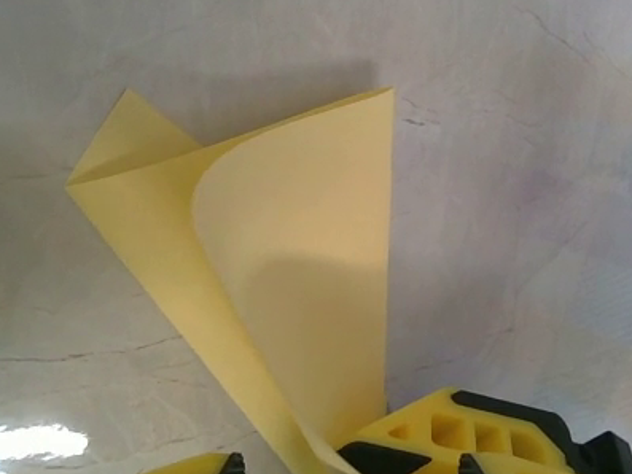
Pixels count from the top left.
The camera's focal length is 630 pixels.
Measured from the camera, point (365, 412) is 18.3 cm away.
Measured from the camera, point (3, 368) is 10.7 cm away.
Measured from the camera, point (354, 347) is 17.3 cm away.
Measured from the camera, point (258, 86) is 12.7 cm away.
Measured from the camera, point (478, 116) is 19.0 cm away.
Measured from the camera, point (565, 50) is 21.9 cm away.
